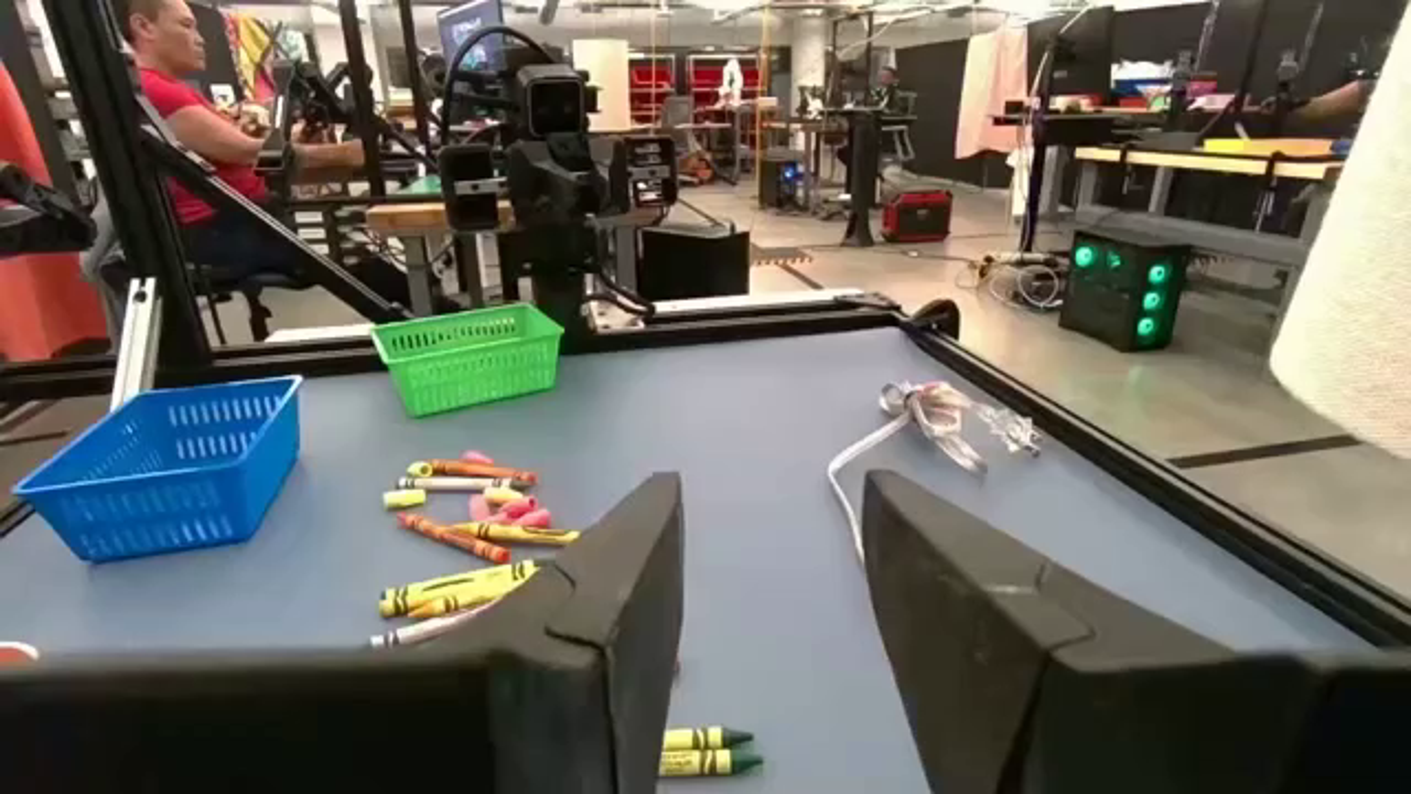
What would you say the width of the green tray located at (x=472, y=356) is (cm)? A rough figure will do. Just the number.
13
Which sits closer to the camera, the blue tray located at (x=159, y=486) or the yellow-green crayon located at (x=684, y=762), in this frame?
yellow-green crayon
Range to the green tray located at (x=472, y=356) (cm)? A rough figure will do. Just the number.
60
